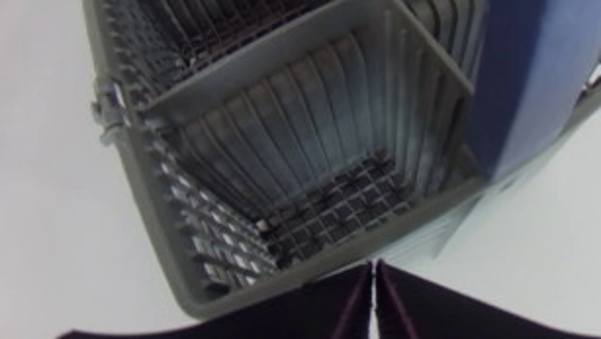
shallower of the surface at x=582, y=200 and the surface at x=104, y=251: the surface at x=582, y=200
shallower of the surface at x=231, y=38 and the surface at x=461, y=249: the surface at x=461, y=249
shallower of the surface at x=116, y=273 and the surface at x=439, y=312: the surface at x=439, y=312
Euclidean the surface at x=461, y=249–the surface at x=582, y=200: 67 mm
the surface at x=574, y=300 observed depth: 170 mm
